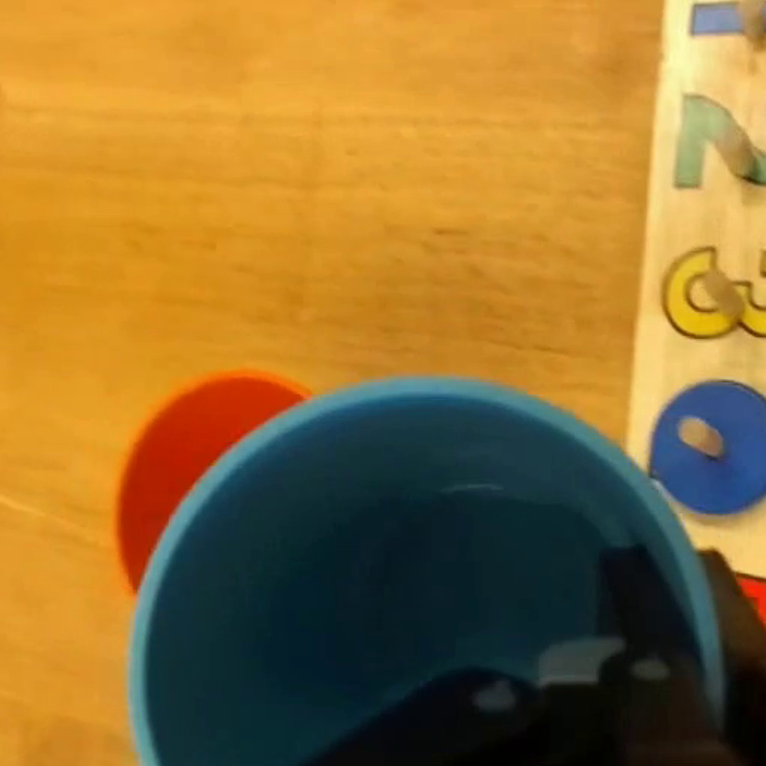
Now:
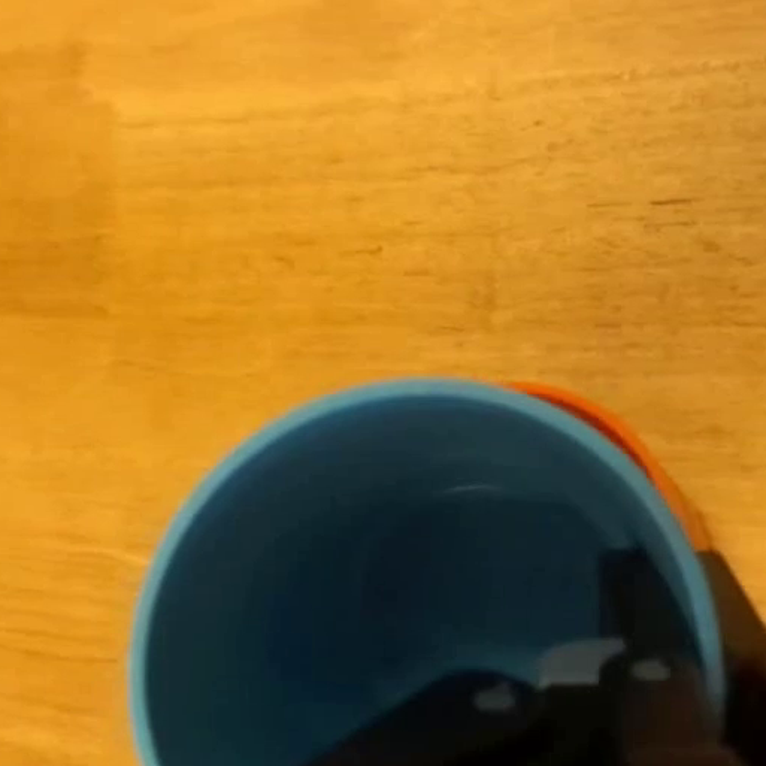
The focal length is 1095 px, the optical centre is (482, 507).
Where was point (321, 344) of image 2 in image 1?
[157, 321]
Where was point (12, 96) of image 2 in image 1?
out of view
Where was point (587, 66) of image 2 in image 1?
[395, 108]
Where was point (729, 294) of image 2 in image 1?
[486, 315]
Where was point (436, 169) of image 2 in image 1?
[266, 181]
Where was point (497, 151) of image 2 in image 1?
[316, 172]
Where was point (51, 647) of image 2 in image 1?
out of view
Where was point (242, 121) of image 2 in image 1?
[110, 119]
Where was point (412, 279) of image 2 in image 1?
[237, 274]
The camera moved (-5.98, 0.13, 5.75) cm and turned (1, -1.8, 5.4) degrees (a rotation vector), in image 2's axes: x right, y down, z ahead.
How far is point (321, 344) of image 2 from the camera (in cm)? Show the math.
In image 1: (157, 321)
Lens distortion: small
Corrected for the turn = (157, 321) rotated by (-1, 1.8, -5.4) degrees = (180, 372)
Parallax in x = 180 - 321 = -141 px
Pixels from centre = 180 - 482 = -302 px
Depth = (focal length * move right - pixels from centre * move ahead) / parallax = (1095 * (-5.98) - (-302) * 5.75) / (-141) = (-6548.1 - (-1736.5)) / (-141) = -4811.6 / (-141) = 34.1 cm
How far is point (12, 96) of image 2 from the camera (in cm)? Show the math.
In image 1: out of view, so can't triangulate
Depth by eye ~ 39.8 cm
